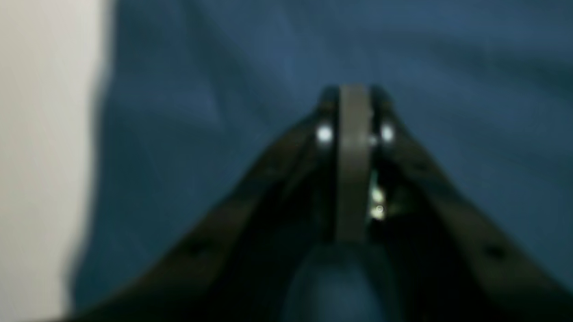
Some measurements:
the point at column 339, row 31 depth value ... 0.154 meters
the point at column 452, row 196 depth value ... 0.073 meters
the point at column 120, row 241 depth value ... 0.181 meters
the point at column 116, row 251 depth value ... 0.182 meters
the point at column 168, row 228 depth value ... 0.175 meters
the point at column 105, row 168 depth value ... 0.183 meters
